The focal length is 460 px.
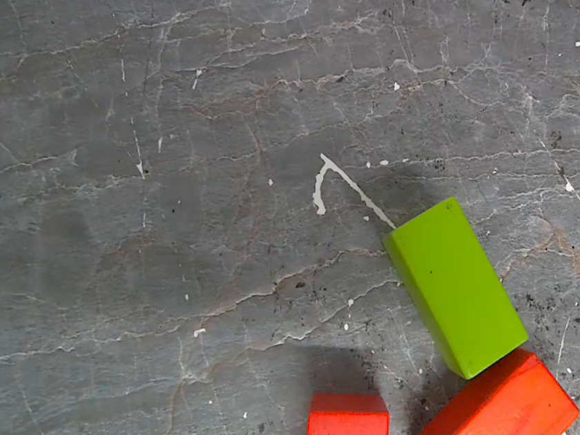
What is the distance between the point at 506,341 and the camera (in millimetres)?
162

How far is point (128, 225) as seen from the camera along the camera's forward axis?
21.2cm

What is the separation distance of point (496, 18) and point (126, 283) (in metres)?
0.20

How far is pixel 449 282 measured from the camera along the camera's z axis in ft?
0.55

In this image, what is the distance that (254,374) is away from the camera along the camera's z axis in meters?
0.20

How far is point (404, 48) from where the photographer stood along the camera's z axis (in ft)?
0.70

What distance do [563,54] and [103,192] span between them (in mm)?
217

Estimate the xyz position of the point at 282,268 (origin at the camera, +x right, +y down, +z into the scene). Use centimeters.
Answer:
(-0.1, 2.0, 20.3)

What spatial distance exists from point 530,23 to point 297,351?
182mm

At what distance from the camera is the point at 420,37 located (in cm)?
21.3

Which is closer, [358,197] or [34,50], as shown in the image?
[358,197]

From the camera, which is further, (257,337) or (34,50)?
(34,50)

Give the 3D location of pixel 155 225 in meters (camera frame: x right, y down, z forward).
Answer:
(-0.053, 0.003, 0.211)

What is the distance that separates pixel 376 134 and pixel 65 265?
0.14 metres

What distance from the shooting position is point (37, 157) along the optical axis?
0.22 meters

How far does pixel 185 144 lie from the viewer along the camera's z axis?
0.21 meters

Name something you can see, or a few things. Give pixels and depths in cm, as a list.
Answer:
- green block [452,283]: 16.7 cm
